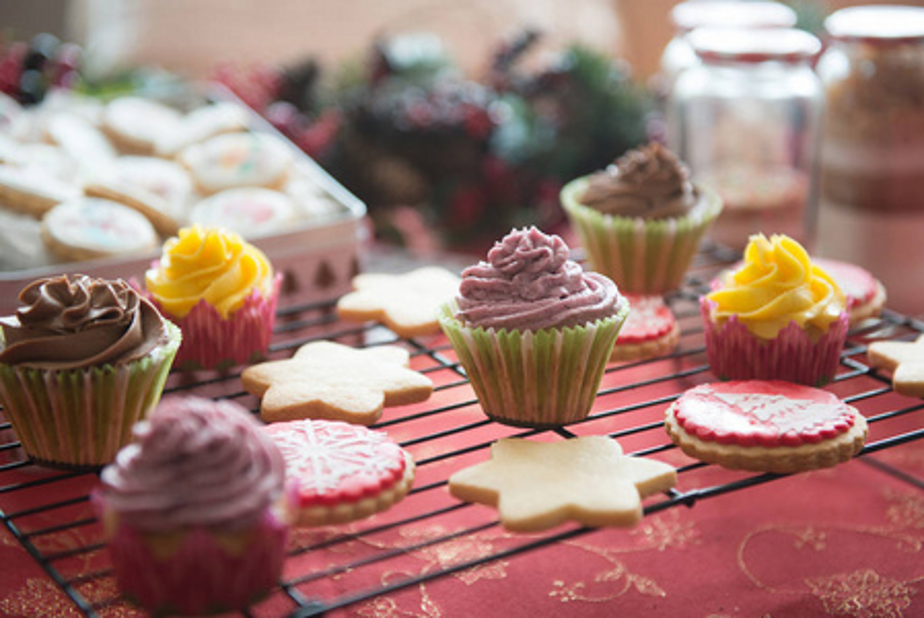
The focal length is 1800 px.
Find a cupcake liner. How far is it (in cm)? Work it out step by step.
Location: (534, 367)
Opposite edges: (459, 361), (601, 371)
Apparent size = √((601 − 459)² + (371 − 361)²) = 142 px
True size ≈ 5.3 cm
Distance = focal length × true size ÷ apparent size = 1800 × 5.3 ÷ 142 = 67.2 cm
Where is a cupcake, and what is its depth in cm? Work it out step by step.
Location: (534, 330)
Opposite edges: (521, 231), (546, 425)
Apparent size = √((546 − 521)² + (425 − 231)²) = 196 px
True size ≈ 7.2 cm
Distance = focal length × true size ÷ apparent size = 1800 × 7.2 ÷ 196 = 66.1 cm
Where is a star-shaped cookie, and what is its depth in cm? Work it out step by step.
Location: (562, 483)
Opposite edges: (449, 483), (676, 481)
Apparent size = √((676 − 449)² + (483 − 481)²) = 227 px
True size ≈ 7.6 cm
Distance = focal length × true size ÷ apparent size = 1800 × 7.6 ÷ 227 = 60.3 cm
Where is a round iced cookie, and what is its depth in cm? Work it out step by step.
Location: (766, 427)
Opposite edges: (665, 419), (865, 433)
Apparent size = √((865 − 665)² + (433 − 419)²) = 200 px
True size ≈ 7.1 cm
Distance = focal length × true size ÷ apparent size = 1800 × 7.1 ÷ 200 = 63.9 cm
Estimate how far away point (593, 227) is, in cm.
79.0
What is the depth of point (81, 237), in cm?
77.0
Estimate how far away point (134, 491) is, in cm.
54.3
